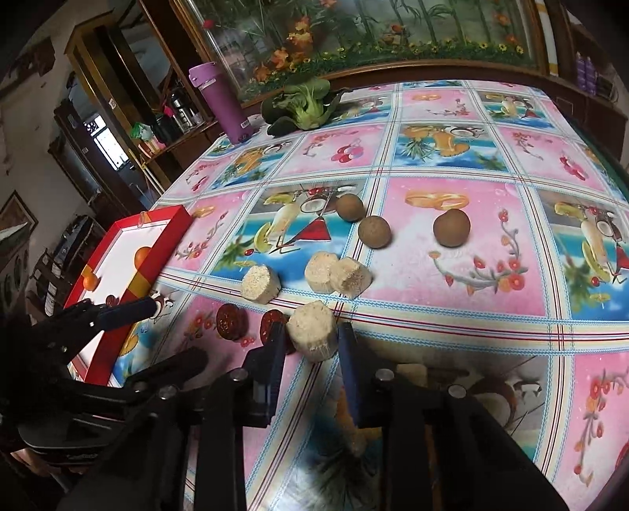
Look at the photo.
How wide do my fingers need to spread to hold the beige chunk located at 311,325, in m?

Somewhere near 0.023 meters.

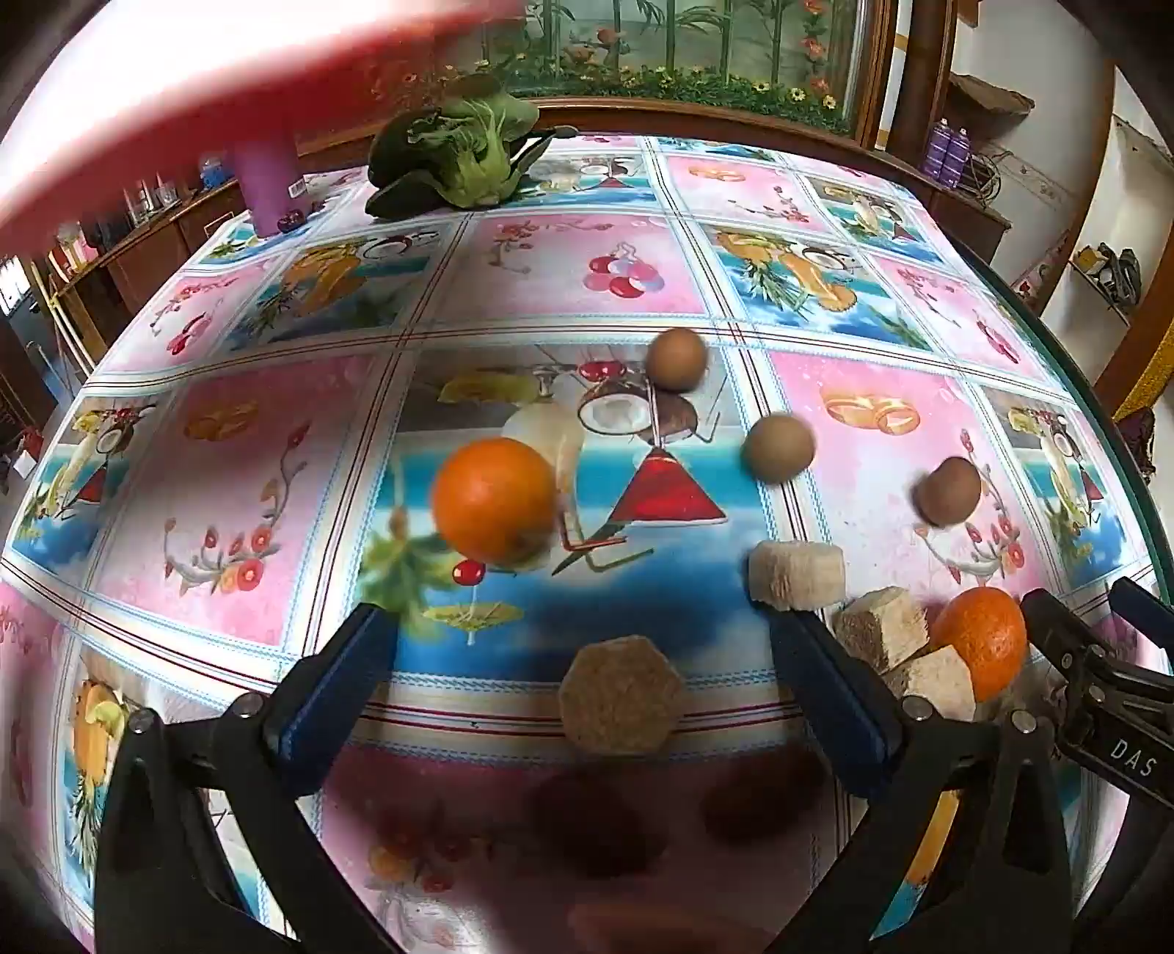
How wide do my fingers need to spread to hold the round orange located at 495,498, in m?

Somewhere near 0.031 meters.

